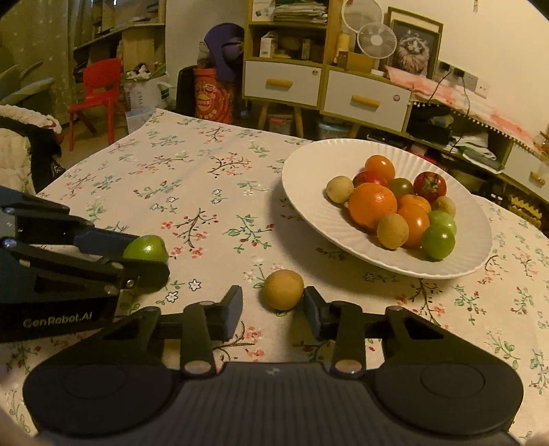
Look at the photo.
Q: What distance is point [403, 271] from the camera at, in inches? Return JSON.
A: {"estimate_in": 5.4}
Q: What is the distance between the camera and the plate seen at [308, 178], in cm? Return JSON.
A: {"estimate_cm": 23.6}
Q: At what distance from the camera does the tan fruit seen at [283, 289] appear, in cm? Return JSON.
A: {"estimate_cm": 15.3}
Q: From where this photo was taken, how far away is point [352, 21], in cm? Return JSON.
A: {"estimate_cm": 86.9}
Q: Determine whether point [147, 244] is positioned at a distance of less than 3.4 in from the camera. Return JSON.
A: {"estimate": false}
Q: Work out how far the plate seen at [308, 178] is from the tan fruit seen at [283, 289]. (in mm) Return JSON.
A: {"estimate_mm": 122}
